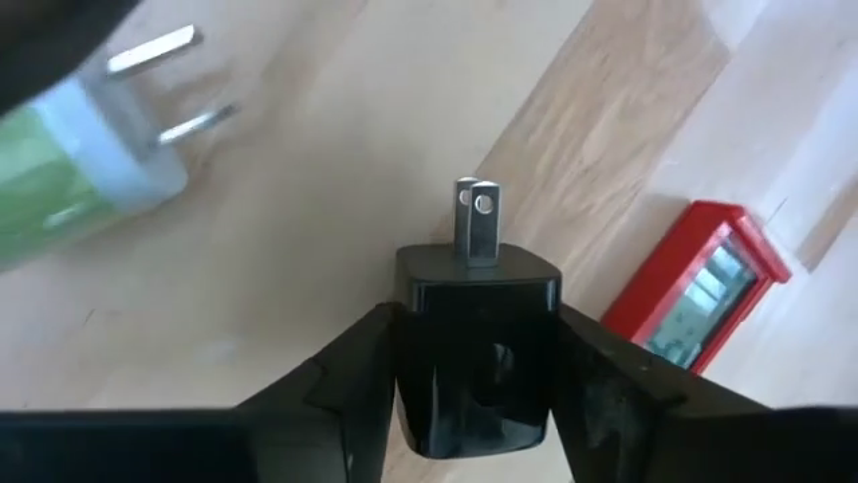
Q1. How far should the jaws open to grab the black charger? (Unit: cm)
A1. 3.1

Q2. Okay, and how long is the black charger? (Unit: cm)
A2. 5.9

